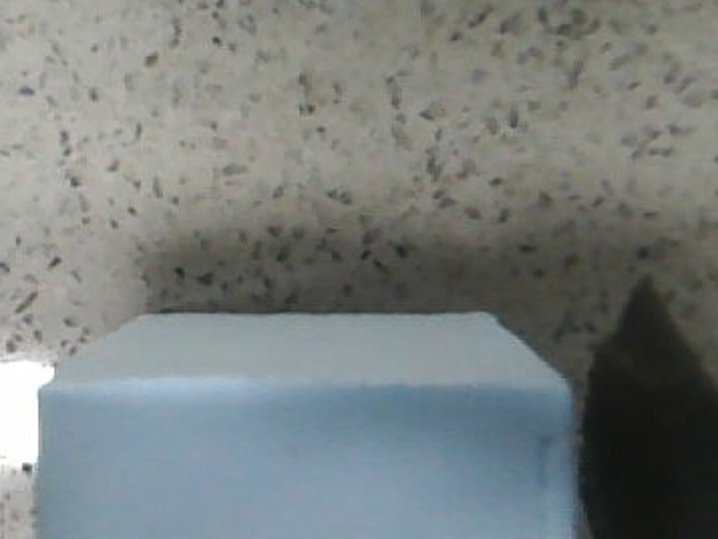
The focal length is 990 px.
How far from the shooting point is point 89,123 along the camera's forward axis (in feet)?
0.541

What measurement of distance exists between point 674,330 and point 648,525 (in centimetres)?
6.9

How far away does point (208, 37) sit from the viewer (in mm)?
165

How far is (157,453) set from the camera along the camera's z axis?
0.109 m

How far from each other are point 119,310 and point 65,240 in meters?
0.015

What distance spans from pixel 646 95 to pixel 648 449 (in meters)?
0.082

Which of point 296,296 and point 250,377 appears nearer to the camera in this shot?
point 250,377

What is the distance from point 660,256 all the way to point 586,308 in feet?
0.049

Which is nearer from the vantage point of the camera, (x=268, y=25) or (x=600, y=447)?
(x=600, y=447)

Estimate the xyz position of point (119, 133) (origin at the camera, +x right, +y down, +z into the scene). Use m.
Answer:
(-0.041, -0.023, 0.165)

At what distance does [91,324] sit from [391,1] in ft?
0.246

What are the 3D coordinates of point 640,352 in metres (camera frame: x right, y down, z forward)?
(0.044, 0.013, 0.166)

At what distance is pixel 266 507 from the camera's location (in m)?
0.110

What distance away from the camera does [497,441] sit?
11.1 cm

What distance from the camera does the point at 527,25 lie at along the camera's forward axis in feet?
0.546

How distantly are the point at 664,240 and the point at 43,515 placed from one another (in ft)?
0.355

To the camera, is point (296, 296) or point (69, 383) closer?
point (69, 383)

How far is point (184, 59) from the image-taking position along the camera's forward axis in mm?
165

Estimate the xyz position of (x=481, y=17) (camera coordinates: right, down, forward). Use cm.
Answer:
(2.1, -4.2, 16.6)

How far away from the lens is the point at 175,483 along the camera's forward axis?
0.110 m

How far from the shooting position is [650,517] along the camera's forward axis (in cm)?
10.3
